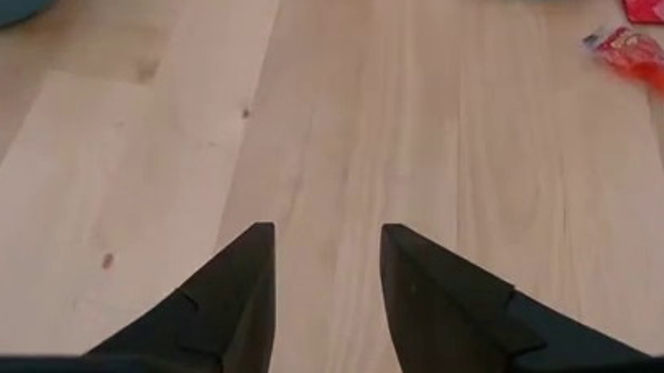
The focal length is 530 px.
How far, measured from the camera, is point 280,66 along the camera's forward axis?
9.85 inches

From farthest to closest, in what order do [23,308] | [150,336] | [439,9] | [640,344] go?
[439,9], [640,344], [23,308], [150,336]

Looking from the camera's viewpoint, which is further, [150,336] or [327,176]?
[327,176]

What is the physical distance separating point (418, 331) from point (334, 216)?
0.13 m

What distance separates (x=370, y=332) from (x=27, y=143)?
0.16m

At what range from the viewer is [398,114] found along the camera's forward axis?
246 millimetres

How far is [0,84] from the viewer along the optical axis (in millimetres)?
224

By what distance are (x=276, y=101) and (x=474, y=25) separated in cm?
11.6

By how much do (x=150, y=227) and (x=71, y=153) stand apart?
49 millimetres

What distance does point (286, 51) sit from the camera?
0.835 ft

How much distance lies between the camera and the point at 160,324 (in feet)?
0.21

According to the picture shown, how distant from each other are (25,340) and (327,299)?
0.11 m

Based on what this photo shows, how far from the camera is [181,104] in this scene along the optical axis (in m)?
0.23

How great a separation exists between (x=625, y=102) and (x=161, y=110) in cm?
22.1

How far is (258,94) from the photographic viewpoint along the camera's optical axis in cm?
24.1

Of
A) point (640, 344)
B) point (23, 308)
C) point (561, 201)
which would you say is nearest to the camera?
point (23, 308)

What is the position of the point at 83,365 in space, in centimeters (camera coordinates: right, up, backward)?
(-1.7, -1.2, -3.5)

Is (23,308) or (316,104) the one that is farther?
(316,104)

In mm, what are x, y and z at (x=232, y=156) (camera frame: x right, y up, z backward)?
(-43, 13, -224)

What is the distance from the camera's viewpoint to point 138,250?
20.0 centimetres

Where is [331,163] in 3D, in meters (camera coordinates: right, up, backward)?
(-0.001, 0.010, -0.229)

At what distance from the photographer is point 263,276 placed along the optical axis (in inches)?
3.30

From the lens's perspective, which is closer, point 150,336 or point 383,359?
point 150,336
